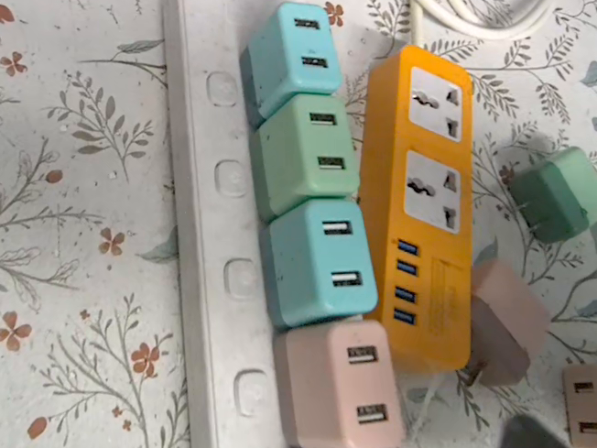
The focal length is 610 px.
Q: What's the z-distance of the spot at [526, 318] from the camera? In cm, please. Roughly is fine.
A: Around 36 cm.
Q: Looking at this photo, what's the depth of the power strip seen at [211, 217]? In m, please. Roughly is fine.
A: Around 0.27 m.
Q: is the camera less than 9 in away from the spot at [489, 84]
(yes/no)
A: No.
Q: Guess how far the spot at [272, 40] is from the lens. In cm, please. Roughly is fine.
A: Around 27 cm.
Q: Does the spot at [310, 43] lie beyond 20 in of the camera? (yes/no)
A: No.
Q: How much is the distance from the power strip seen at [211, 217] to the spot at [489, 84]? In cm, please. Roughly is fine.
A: Around 24 cm.
